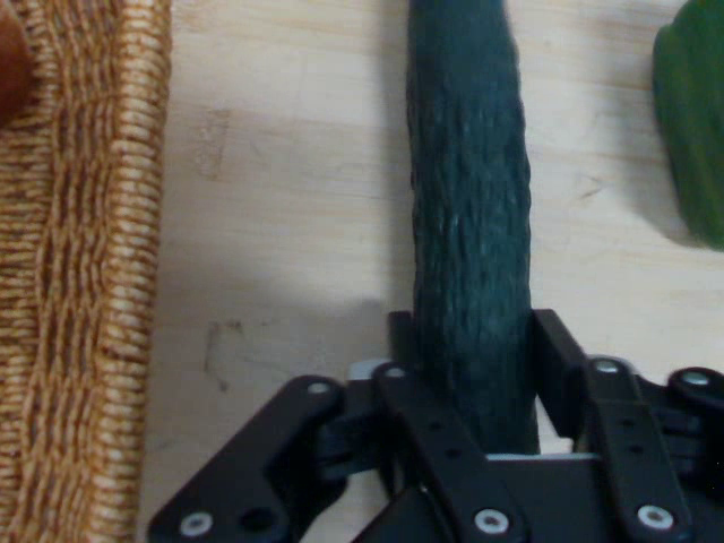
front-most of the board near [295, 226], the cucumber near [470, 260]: the cucumber
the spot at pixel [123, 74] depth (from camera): 143 millimetres
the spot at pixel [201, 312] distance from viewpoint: 215 millimetres
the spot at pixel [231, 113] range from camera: 225 millimetres
